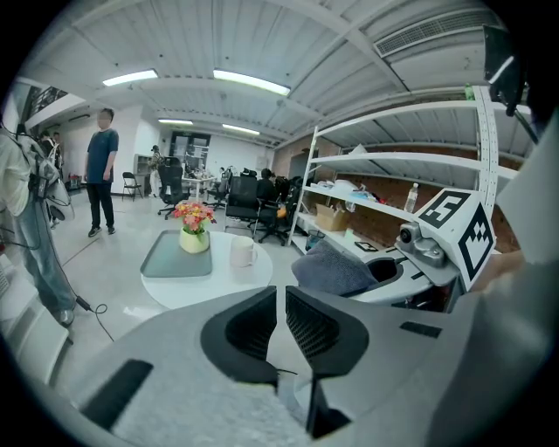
### How far off is the spot at column 218, row 165 from whoever took this picture?
roughly 15.1 ft

### Estimate the distance between the camera and the mug at pixel column 243, row 251.
roughly 1.4 ft

### distance the mug at pixel column 243, row 251 and the spot at column 249, row 340
roughly 1.3 ft

### Which one is farther, camera-wise: the spot at column 305, row 120 or the spot at column 249, row 340?
the spot at column 305, row 120

### Looking at this photo, is the spot at column 301, row 125 farther from the camera than the spot at column 390, row 191?
yes

### Camera distance of the spot at column 167, row 279?
roughly 1.0 ft

